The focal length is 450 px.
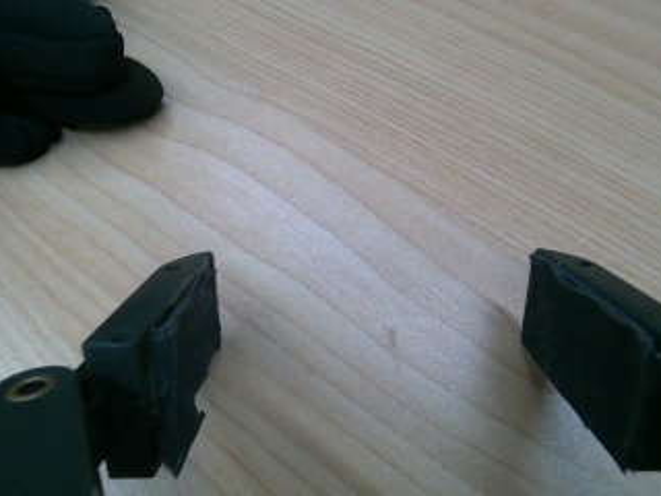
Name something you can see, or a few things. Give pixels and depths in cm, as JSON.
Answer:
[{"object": "glove", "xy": [21, 83], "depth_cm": 12.4}]

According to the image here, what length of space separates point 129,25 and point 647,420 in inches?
7.38

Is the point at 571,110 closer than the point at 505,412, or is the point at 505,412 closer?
the point at 505,412

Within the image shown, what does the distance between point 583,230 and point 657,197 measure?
2.7 centimetres

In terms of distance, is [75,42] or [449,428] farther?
[75,42]

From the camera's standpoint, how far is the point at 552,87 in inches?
5.75

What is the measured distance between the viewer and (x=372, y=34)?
0.524 feet

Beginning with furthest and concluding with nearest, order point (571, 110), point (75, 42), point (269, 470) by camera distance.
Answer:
point (571, 110) > point (75, 42) > point (269, 470)

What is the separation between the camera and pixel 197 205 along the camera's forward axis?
0.404 ft

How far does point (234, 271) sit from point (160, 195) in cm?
3.3

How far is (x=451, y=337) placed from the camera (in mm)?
104

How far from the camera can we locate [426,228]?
11.9 cm

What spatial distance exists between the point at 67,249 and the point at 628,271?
14.4 cm

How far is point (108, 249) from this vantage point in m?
0.117

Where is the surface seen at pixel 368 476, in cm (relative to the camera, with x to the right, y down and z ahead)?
(0.8, 4.6, 9.0)

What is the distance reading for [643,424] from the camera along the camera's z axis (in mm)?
60

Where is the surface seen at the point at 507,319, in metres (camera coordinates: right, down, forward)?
(0.042, 0.017, 0.107)

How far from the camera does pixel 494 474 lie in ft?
0.296
